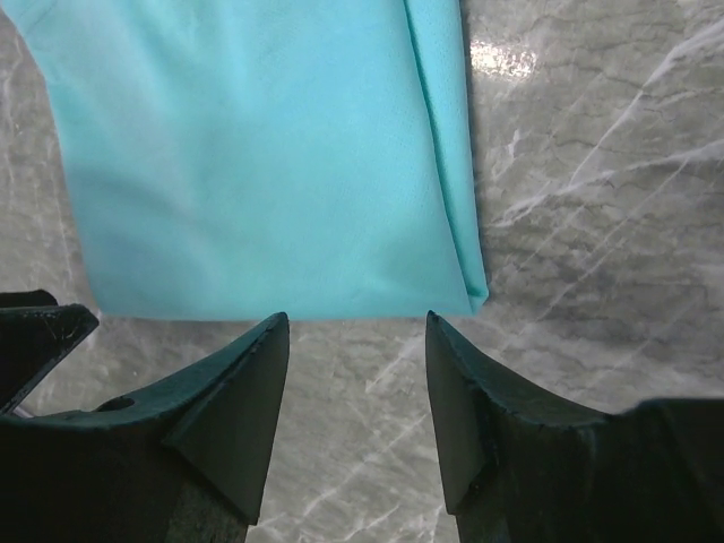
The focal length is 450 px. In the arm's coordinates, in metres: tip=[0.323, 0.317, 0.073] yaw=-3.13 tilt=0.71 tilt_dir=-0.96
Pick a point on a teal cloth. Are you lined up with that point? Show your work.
Teal cloth: pixel (265, 153)
Where the gripper would land if it went straight down: (407, 283)
Error right in the image ~ -0.067 m
Error up in the image ~ 0.052 m
Image right, in the arm's axes = (cos(yaw), sin(yaw)) = (cos(-3.13), sin(-3.13)) = (-1.000, -0.012)
Image up, in the arm's axes = (-sin(yaw), cos(yaw)) = (0.012, -1.000)
Move = error right * image right + error up * image up = -0.067 * (-1.000, -0.012) + 0.052 * (0.012, -1.000) = (0.068, -0.051) m
Goal = tip + move = (0.323, 0.317) + (0.068, -0.051) = (0.391, 0.266) m
Length of the move = sqrt(0.068**2 + (-0.051)**2) = 0.085 m
Lined up (within 0.02 m)? 0.085 >= 0.02, so no
